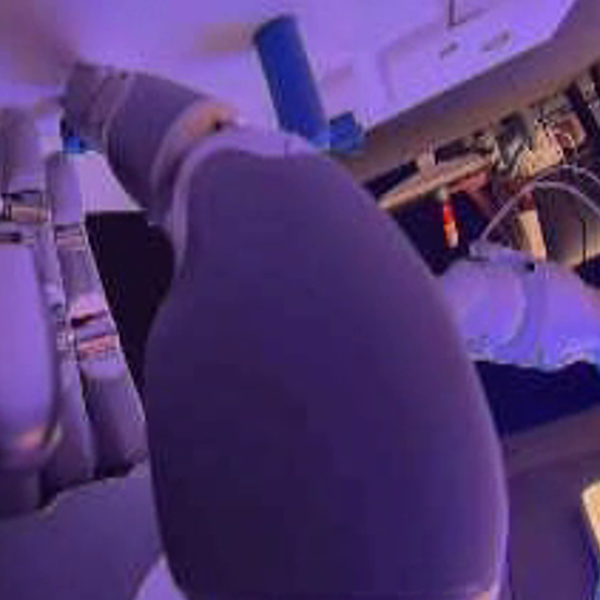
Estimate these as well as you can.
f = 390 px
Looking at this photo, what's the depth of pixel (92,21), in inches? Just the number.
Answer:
3.4
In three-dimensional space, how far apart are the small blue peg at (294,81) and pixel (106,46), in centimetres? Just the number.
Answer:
6.2
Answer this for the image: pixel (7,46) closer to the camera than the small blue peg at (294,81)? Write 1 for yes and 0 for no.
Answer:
1
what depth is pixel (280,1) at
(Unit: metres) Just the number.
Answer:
0.123
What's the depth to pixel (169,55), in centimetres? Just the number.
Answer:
12.0
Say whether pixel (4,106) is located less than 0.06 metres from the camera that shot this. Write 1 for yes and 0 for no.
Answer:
0
